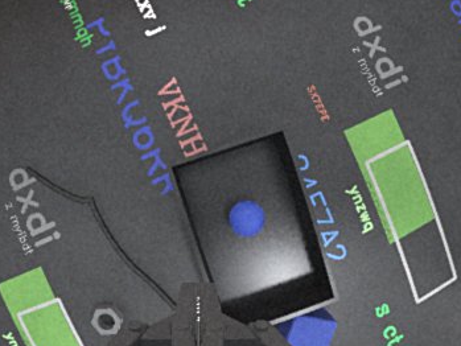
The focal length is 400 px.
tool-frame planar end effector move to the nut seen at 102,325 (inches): left 3.6 and down 5.9
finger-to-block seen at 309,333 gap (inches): 8.0
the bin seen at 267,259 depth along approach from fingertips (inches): 7.1
